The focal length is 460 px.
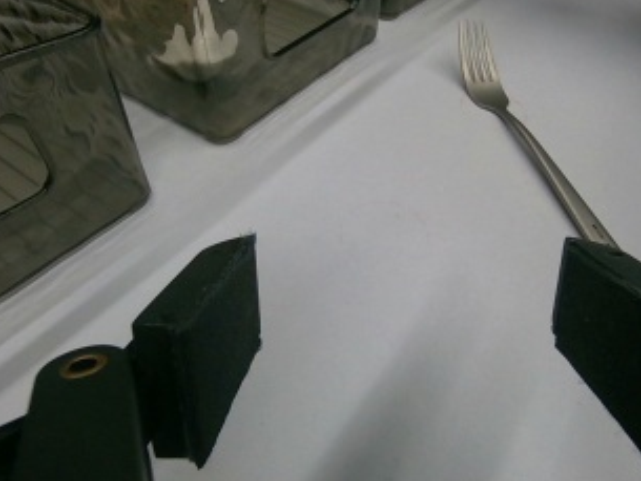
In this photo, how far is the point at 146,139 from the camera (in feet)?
0.77

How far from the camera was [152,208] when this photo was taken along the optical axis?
8.09 inches

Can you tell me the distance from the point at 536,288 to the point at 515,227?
3.4cm

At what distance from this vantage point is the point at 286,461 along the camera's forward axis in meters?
0.14

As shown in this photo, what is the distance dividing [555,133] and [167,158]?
0.21 meters

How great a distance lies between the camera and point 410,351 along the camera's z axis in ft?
0.54

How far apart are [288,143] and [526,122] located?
0.14m

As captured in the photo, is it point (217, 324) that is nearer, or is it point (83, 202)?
point (217, 324)

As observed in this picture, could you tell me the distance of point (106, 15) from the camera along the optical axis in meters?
0.22

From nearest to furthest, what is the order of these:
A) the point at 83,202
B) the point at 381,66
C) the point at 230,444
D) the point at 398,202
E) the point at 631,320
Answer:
the point at 631,320
the point at 230,444
the point at 83,202
the point at 398,202
the point at 381,66

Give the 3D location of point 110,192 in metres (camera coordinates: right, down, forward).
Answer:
(-0.082, -0.019, 0.188)

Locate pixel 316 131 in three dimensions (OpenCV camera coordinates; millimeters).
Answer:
(-2, -58, 242)

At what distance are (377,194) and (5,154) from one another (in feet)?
0.55

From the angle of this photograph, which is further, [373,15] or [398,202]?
[373,15]

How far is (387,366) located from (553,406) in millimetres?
59

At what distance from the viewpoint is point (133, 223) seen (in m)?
0.20

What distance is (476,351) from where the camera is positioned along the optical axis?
0.17 m

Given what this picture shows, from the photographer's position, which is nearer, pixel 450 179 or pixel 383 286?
pixel 383 286

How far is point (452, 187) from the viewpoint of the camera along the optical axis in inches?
8.57

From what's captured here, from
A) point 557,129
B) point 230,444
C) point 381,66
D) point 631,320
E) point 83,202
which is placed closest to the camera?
point 631,320

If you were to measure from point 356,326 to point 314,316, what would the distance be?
0.64 inches

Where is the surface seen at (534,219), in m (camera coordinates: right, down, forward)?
(0.102, -0.010, 0.206)

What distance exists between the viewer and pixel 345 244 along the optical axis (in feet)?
0.64
